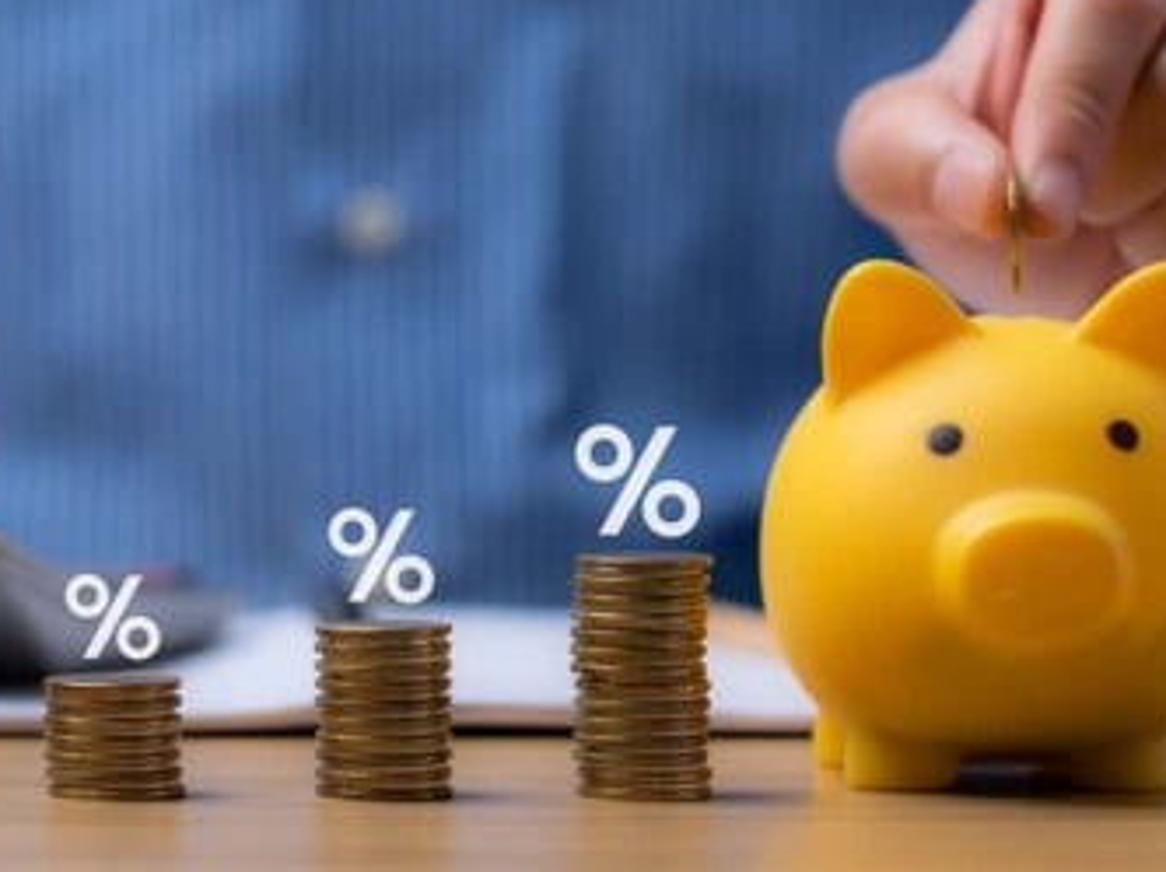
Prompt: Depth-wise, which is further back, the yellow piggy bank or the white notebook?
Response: The farther one is the white notebook.

